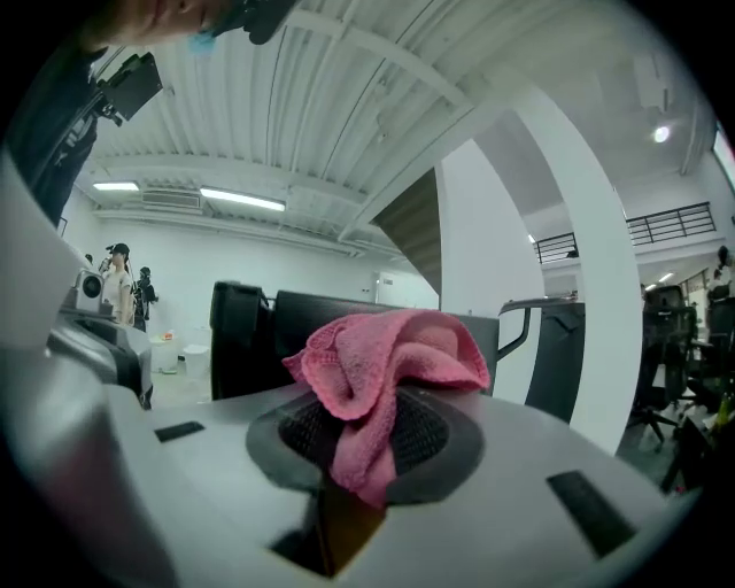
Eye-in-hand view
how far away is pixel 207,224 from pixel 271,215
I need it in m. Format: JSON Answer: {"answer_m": 1.20}
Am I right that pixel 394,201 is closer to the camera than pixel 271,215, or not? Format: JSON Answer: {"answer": true}
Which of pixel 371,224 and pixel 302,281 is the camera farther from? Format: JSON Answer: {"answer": "pixel 302,281"}
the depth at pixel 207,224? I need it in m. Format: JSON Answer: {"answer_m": 2.34}
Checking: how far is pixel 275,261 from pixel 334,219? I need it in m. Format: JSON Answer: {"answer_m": 1.42}
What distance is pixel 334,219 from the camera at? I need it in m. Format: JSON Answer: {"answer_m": 2.90}
